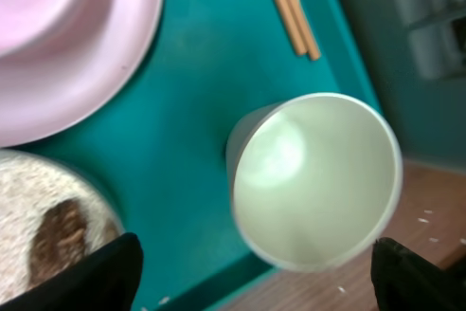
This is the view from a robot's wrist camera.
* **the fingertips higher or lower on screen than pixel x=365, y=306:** higher
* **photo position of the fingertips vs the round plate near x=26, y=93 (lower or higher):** lower
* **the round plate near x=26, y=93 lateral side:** left
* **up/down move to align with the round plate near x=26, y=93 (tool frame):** 2.1 centimetres up
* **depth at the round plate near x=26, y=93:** 17.2 centimetres
